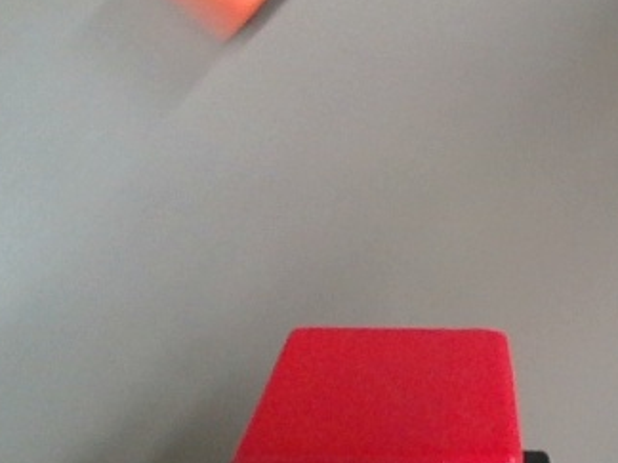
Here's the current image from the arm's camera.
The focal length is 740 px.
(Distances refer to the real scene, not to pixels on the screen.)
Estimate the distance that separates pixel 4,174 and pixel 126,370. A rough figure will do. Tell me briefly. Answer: The distance separating pixel 4,174 and pixel 126,370 is roughly 9 centimeters.
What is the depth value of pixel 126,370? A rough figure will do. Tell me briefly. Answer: Pixel 126,370 sits 33 centimeters from the camera.
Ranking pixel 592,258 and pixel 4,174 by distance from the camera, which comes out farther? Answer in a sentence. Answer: Of pixel 592,258 and pixel 4,174, the more distant from the viewpoint is pixel 592,258.
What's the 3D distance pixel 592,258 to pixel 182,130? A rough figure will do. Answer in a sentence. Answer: The segment joining pixel 592,258 and pixel 182,130 has a length of 24 centimeters.
